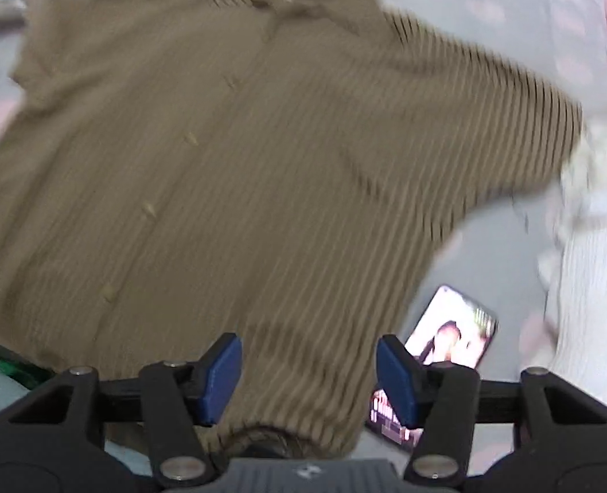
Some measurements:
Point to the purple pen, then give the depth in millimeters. not visible
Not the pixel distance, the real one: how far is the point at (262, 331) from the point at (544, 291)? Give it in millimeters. 298 millimeters
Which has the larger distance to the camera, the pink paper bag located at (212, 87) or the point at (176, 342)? no pink paper bag visible
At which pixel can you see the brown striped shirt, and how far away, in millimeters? (232, 130), 493 millimeters
